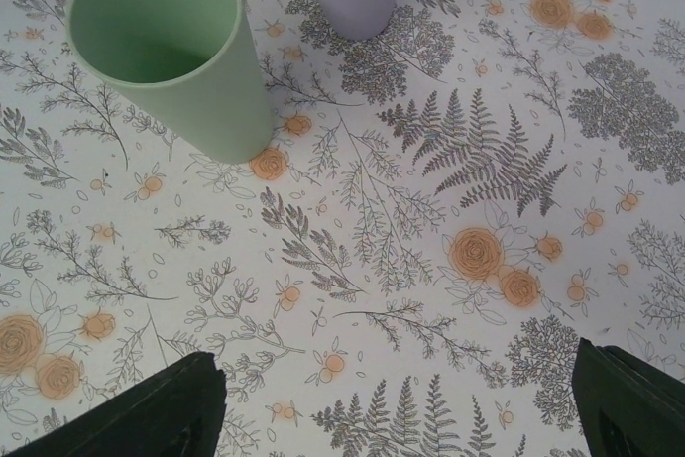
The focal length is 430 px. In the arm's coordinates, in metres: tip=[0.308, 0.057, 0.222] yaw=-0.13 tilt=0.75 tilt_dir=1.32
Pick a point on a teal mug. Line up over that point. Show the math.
Teal mug: at (161, 38)
Where the gripper would land: (381, 360)
Offset right in the image ≈ -0.146 m
Offset up in the image ≈ 0.196 m
Image right, in the arm's axes = (cos(yaw), sin(yaw)) = (cos(-0.13), sin(-0.13)) = (0.992, -0.130)
Image up, in the arm's axes = (-sin(yaw), cos(yaw)) = (0.130, 0.992)
Move = offset right × image right + offset up × image up = -0.146 × (0.992, -0.130) + 0.196 × (0.130, 0.992) = (-0.119, 0.213) m
Goal = tip + move = (0.308, 0.057) + (-0.119, 0.213) = (0.189, 0.270) m
Distance to move = √((-0.119)² + 0.213²) = 0.244 m
Lined up before the move (within 0.02 m)? 0.244 ≥ 0.02, so no
